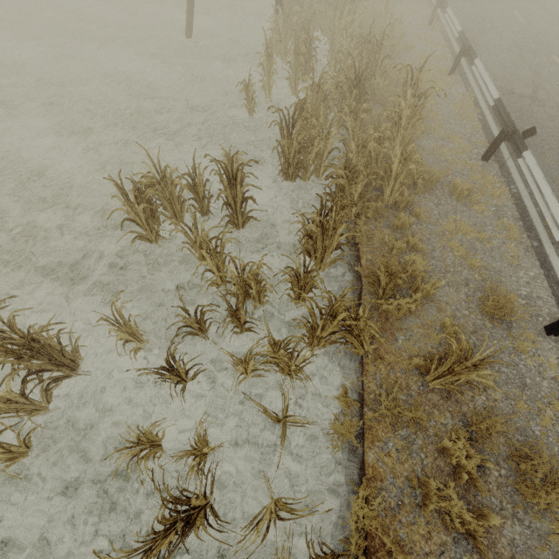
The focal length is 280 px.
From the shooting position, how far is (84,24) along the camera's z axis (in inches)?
480

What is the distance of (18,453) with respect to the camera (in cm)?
381

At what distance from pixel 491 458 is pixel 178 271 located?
6.11 metres

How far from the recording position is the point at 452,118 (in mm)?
8727

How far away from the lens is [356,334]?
420cm

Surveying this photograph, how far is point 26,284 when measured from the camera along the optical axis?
18.4 feet

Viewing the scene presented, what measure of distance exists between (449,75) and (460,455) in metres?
12.3

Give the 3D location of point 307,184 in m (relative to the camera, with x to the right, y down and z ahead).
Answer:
(0.72, -2.48, 7.31)

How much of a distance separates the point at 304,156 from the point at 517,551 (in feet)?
23.5

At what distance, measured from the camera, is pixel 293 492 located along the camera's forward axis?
4031mm

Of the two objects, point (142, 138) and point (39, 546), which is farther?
point (142, 138)

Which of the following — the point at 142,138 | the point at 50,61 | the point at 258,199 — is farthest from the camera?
the point at 50,61

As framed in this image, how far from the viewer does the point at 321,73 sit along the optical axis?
7.06 m

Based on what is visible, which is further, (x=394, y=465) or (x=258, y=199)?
(x=258, y=199)

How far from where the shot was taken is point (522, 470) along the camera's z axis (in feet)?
12.1

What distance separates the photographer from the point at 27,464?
13.5 feet

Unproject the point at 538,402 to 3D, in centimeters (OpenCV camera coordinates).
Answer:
(404, 192, 436)

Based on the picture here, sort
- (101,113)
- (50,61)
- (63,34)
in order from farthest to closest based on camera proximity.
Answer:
(63,34) → (50,61) → (101,113)

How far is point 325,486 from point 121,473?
298 centimetres

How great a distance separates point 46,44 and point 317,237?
1440 cm

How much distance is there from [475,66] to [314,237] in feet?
30.5

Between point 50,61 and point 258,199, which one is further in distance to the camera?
point 50,61

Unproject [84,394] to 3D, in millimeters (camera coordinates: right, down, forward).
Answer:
(-3228, 1899, 4621)
